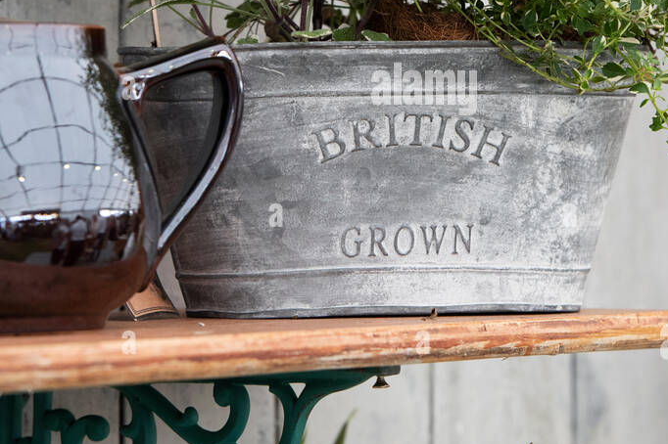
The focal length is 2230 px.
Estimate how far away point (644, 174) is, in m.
1.667
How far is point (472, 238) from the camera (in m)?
1.123
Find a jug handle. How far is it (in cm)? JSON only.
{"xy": [216, 125], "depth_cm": 106.1}
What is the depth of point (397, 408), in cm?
148.9
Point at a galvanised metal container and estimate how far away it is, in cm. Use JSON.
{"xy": [391, 180], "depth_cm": 111.0}
